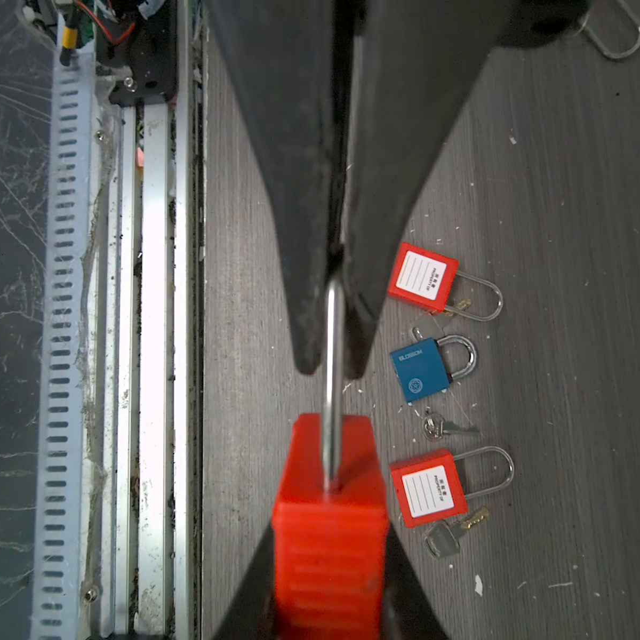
**Question:** If a tool sweeps the larger key at 440,540 leftward in the camera image, does the larger key at 440,540 get closer to the red padlock at 330,532?
**Answer:** yes

**Question:** Name the side of the red padlock at 330,532 where the larger key at 440,540 isn't, left or right.
**Answer:** left

**Question:** Rotate this image 180 degrees: would the larger key at 440,540 then appear higher than the blue padlock at 421,374?
**Answer:** yes

**Question:** To bring the small silver key at 446,428 to the middle of the view, should the image content be dragged right or left?
**Answer:** left

